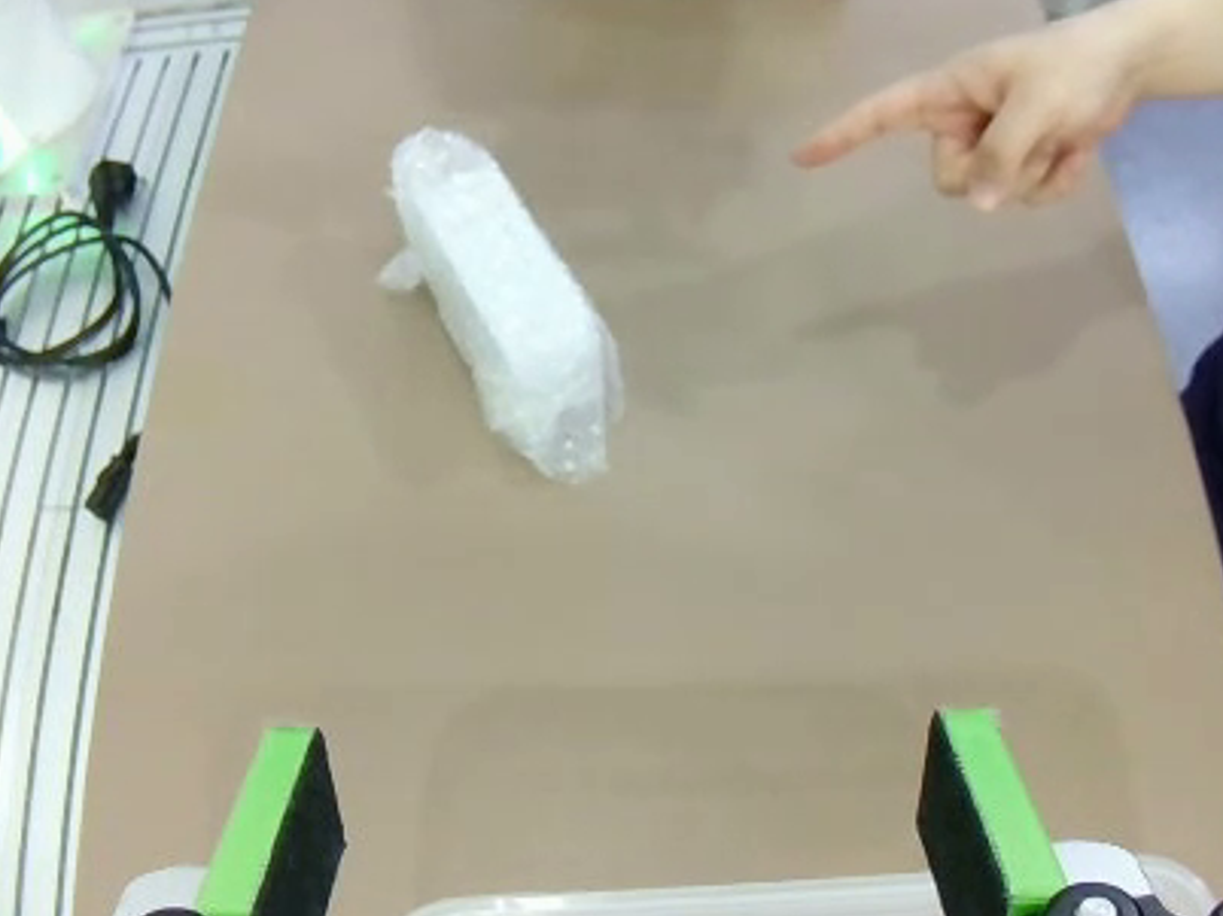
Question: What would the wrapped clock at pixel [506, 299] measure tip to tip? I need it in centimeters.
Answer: 20.1

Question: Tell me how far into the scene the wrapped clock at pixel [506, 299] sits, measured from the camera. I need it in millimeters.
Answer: 537

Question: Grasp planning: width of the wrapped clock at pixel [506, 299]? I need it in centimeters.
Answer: 7.1

